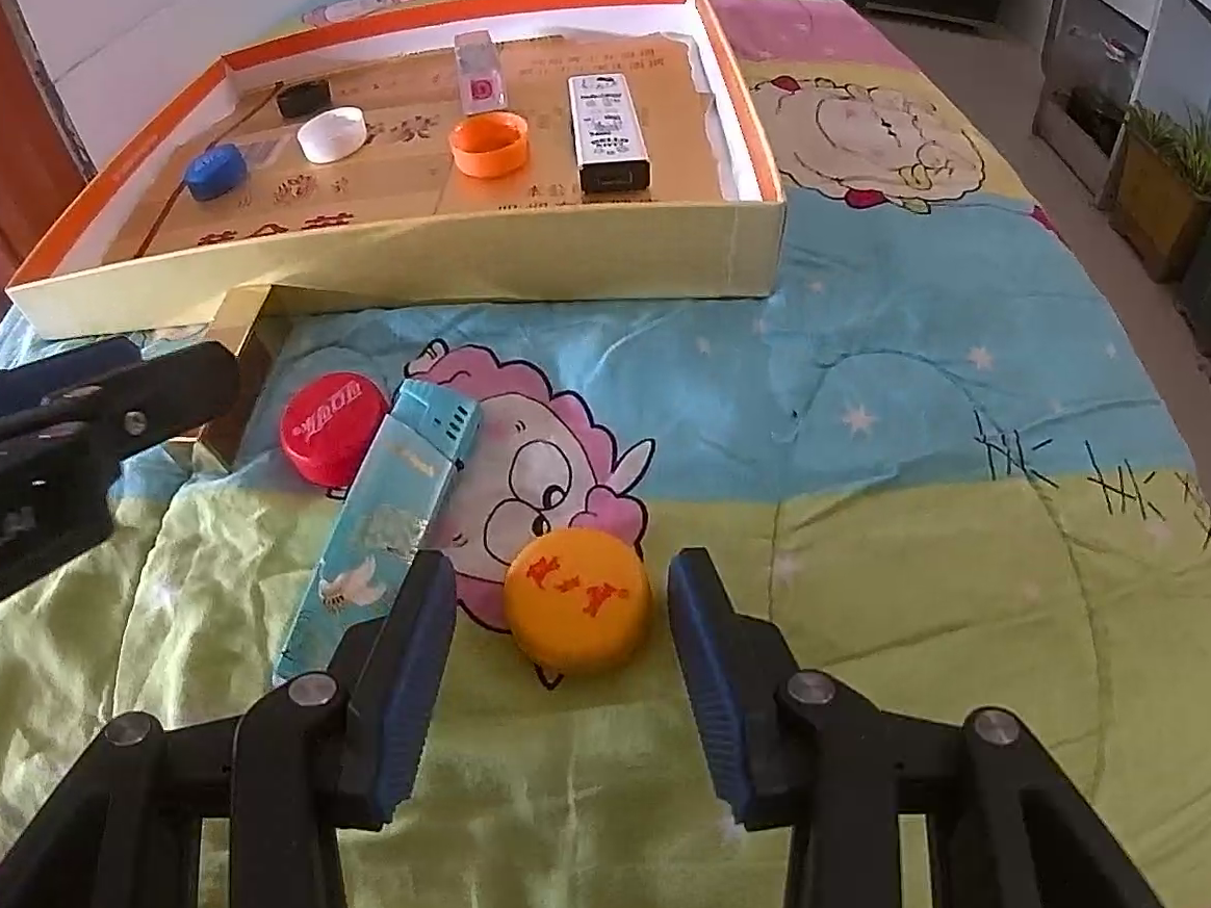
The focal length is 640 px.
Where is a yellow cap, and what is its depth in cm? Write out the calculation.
Location: (576, 601)
Edges: (505, 620), (650, 581)
Apparent span = √((650 - 505)² + (620 - 581)²) = 150 px
Real span ≈ 3.0 cm
Distance = focal length × real span / apparent span = 640 × 3.0 / 150 = 12.8 cm
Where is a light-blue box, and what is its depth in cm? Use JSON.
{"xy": [387, 518], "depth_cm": 13.7}
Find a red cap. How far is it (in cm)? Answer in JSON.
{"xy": [327, 426], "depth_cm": 15.3}
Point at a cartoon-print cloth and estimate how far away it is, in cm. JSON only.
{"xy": [886, 404], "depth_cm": 15.3}
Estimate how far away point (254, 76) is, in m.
0.340
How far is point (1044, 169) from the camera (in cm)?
110.7
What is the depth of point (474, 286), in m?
0.183
